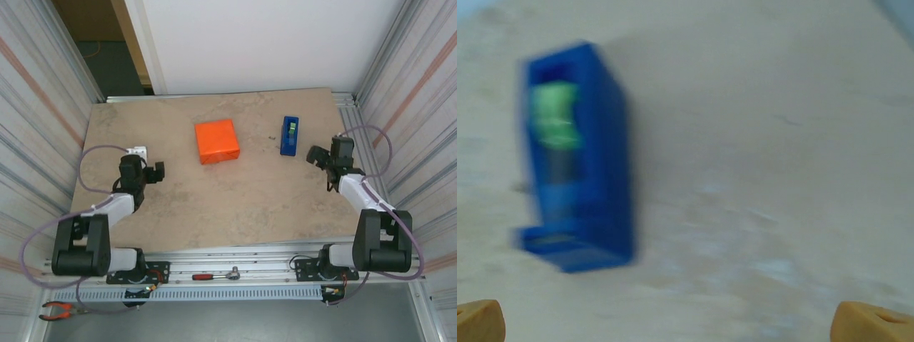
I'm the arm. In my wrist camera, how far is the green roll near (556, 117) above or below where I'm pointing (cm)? up by 2.6cm
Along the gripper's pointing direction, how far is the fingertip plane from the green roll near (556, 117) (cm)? about 13.5cm
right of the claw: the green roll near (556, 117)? no
